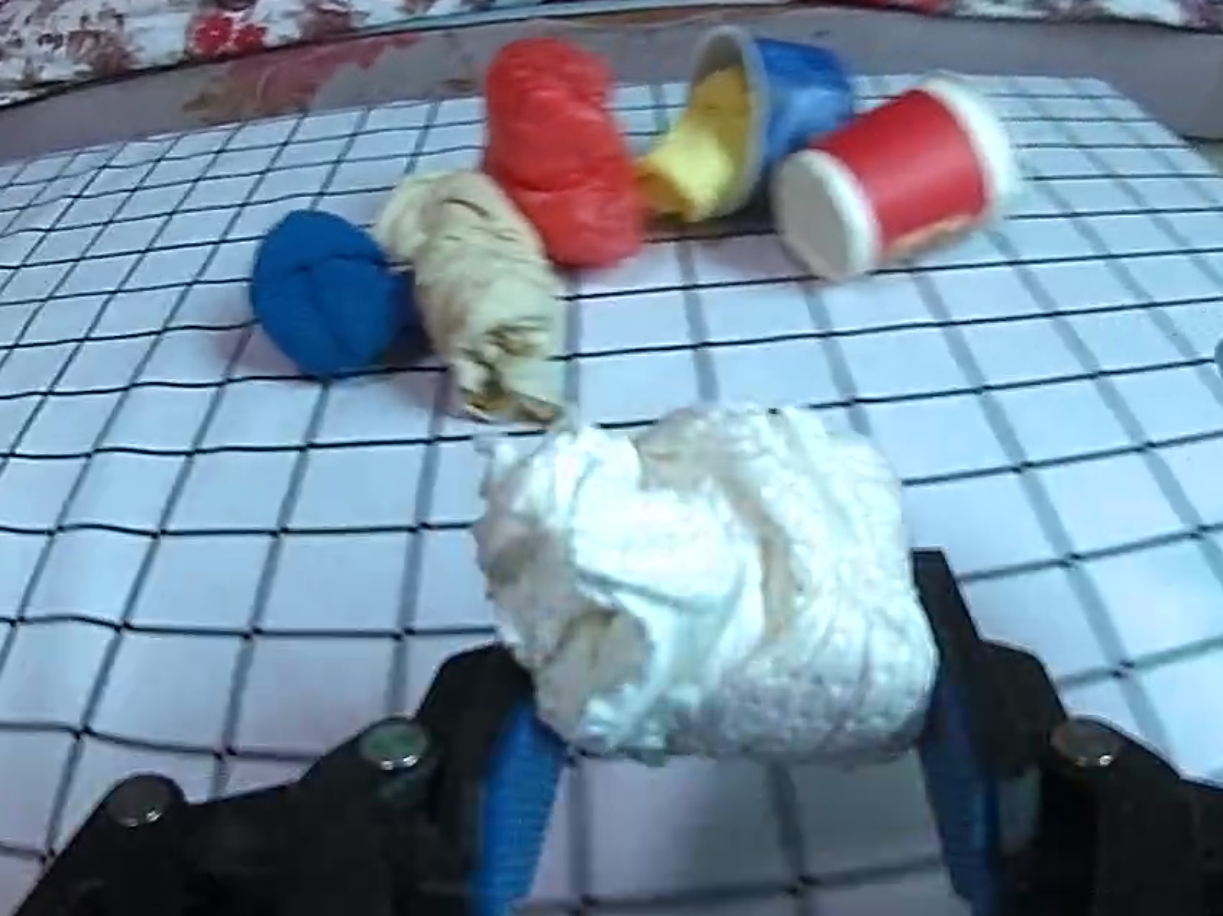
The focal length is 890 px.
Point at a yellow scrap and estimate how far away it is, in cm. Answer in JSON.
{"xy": [699, 171], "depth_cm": 34.7}
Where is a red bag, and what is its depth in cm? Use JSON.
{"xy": [555, 164], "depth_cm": 31.9}
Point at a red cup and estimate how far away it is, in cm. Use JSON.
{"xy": [902, 193], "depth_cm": 32.0}
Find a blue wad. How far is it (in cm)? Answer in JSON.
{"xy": [330, 294], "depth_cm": 27.7}
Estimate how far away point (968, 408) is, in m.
0.285
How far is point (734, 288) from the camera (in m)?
0.343
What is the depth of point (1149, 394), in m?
0.288
